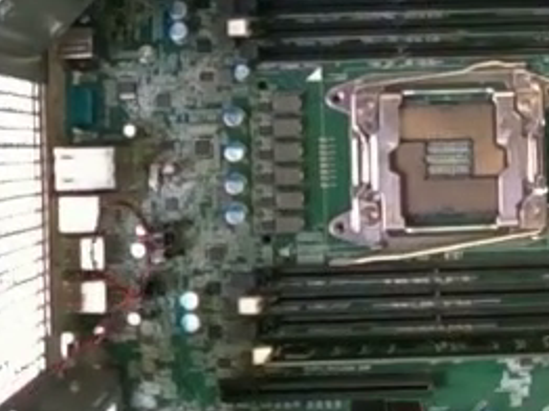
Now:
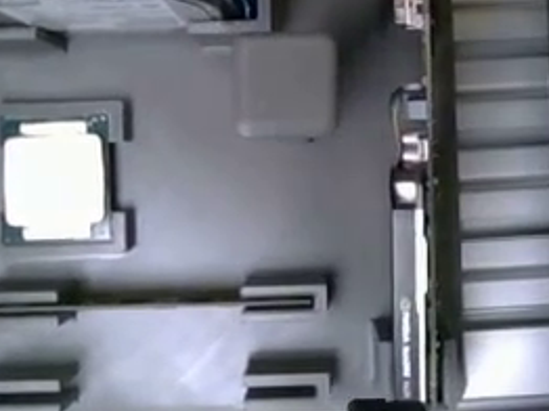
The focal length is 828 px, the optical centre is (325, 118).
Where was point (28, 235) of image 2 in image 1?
out of view
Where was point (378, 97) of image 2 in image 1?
out of view
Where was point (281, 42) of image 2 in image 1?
out of view
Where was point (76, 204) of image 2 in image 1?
out of view
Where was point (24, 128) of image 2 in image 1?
out of view
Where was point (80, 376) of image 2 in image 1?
out of view
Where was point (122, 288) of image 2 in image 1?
out of view
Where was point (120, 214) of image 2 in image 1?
out of view
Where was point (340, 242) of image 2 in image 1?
out of view
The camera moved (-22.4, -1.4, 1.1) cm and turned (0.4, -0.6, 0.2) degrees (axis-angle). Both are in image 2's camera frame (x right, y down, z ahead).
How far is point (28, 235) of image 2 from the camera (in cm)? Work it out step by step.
Match in image 1: out of view, so can't triangulate
Depth: about 34.5 cm
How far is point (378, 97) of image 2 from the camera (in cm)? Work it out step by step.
Match in image 1: out of view, so can't triangulate
Depth: about 36.2 cm
